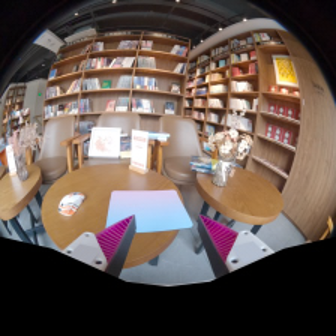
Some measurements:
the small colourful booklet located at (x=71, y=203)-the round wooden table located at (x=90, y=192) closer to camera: the small colourful booklet
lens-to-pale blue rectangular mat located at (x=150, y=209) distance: 42.4 centimetres
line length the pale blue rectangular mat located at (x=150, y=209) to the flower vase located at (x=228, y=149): 38.0 centimetres
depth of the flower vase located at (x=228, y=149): 49.4 centimetres
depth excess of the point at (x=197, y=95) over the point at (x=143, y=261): 294.3 centimetres
